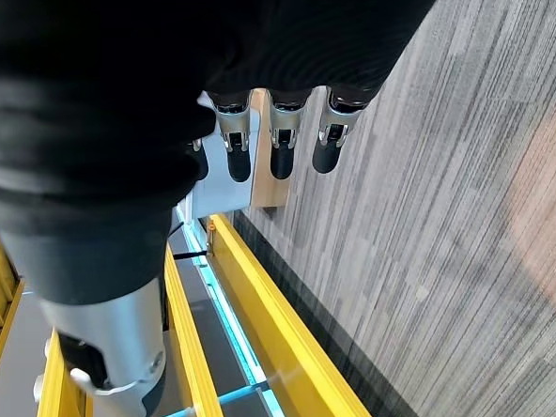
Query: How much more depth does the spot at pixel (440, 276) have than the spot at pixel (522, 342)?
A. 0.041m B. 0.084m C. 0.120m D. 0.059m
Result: C
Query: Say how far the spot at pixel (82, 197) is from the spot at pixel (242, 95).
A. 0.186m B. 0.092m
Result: B
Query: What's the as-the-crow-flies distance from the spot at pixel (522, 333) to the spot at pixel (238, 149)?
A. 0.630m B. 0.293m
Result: A
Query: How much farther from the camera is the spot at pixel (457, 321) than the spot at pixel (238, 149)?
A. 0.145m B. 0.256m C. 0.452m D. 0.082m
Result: C
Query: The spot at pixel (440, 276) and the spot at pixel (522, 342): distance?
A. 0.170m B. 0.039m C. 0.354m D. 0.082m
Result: A
